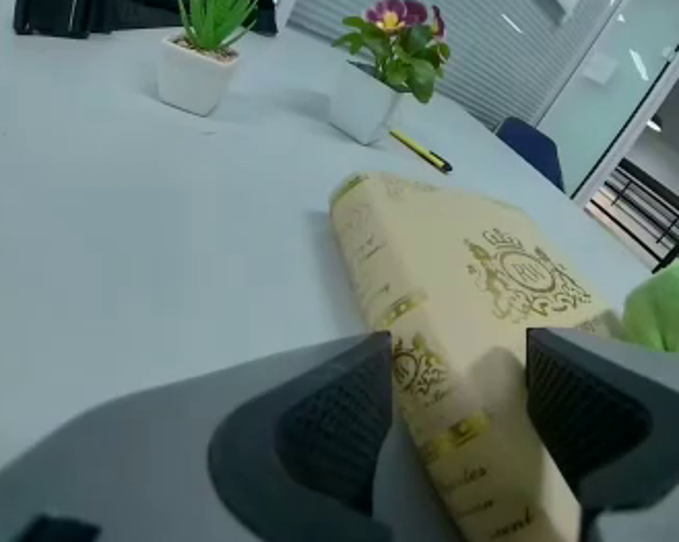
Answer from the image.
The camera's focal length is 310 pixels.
How far does the camera sit from the point at (382, 227), in cm? Roughly is fine.
14 centimeters
What depth would a depth sensor at the camera report for the point at (345, 163), in cm? Roughly is fine.
26 centimeters
Is it the point at (483, 48) or the point at (356, 433) that's closer to the camera?
the point at (356, 433)
Range to the point at (531, 143), in cm? Roughly is fine.
85 centimeters
Could you estimate how far the point at (508, 73) is from the camera, in cm? Roughly is fine.
81 centimeters
Can you estimate how far the point at (453, 69) is from the point at (508, 73), in cm? Roughly is fine.
24 centimeters
From the camera, how far is the point at (453, 69), in cm? Roughly is fine.
78 centimeters
